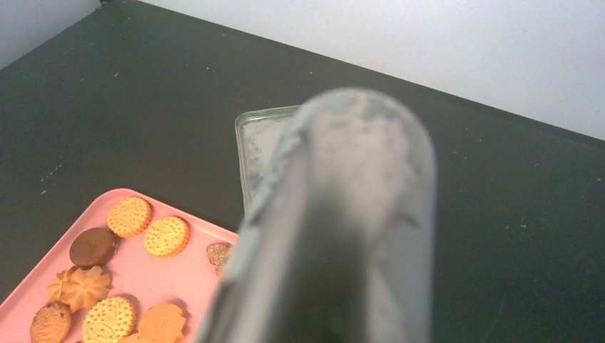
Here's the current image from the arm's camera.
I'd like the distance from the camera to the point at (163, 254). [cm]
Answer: 32.9 cm
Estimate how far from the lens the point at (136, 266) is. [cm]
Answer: 33.2 cm
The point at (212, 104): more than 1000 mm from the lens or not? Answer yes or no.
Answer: no
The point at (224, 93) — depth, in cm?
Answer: 48.4 cm
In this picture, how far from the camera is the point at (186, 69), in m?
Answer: 0.519 m
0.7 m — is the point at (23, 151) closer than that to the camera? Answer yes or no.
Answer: yes
